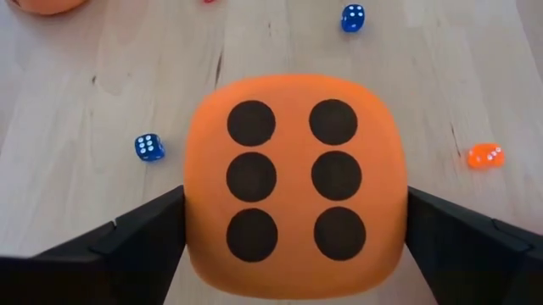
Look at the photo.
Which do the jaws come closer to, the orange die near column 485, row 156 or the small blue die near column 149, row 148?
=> small blue die
